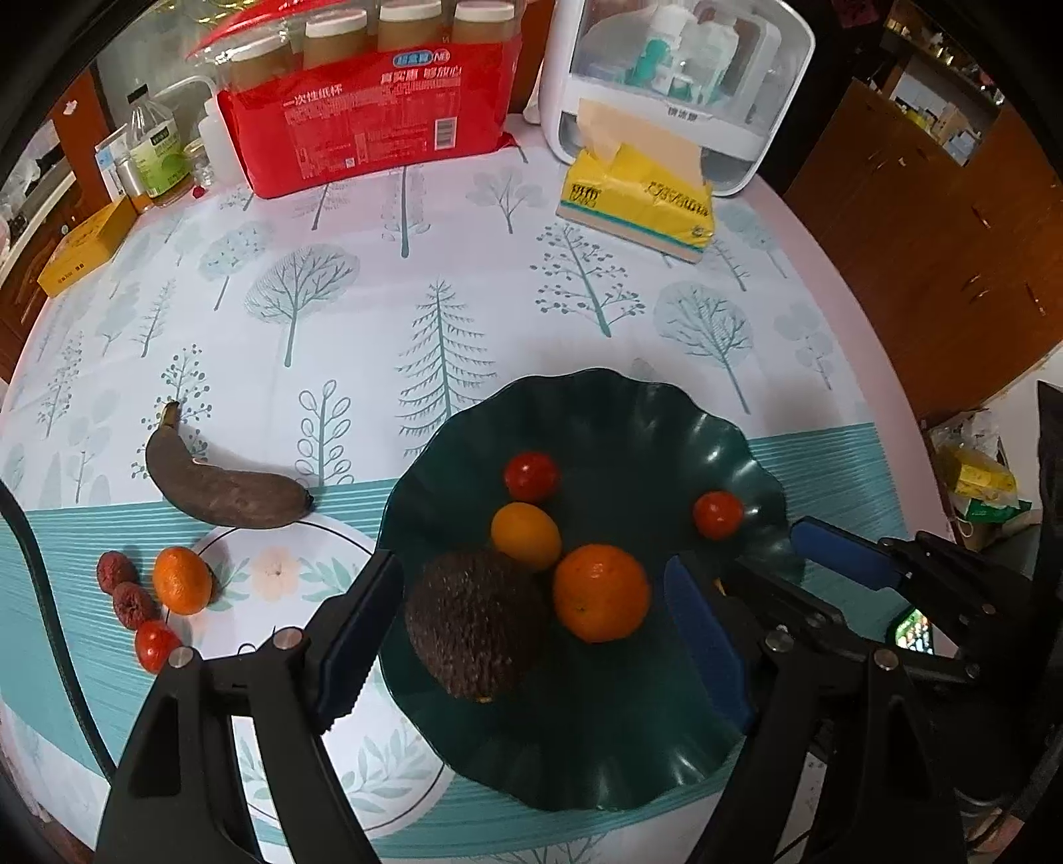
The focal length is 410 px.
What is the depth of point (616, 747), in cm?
16.7
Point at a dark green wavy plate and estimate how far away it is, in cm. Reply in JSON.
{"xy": [617, 413], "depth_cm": 23.2}
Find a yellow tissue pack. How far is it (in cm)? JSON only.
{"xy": [637, 199], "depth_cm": 27.9}
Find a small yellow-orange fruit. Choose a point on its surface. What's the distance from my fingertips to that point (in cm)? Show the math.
Where the fingertips would meet: at (528, 556), depth ≈ 13.1 cm
Small yellow-orange fruit: at (525, 535), depth ≈ 18.3 cm
Ahead = object depth − fingertip depth = 18.3 − 13.1 = 5.2 cm
Right of the fingertips ≈ -0.1 cm
Down from the fingertips ≈ 0.4 cm
Total distance = √(ahead² + right² + down²) = √(5.2² + (-0.1)² + 0.4²) = 5.2 cm
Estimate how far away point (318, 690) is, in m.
0.063
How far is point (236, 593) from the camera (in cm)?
17.9
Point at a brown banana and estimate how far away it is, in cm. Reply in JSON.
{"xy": [222, 488], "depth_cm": 17.2}
